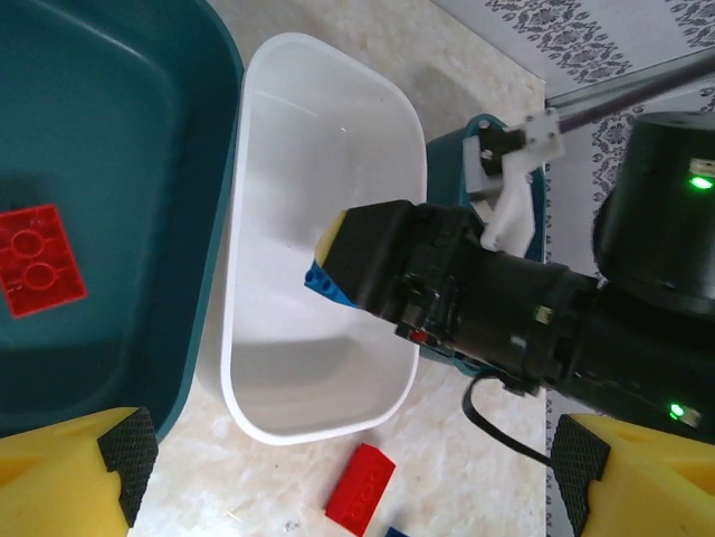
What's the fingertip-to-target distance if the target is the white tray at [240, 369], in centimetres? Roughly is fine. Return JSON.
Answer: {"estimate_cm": 22}
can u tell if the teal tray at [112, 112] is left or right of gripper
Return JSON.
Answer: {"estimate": "left"}
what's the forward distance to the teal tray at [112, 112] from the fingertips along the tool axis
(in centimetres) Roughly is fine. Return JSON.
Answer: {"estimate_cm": 20}
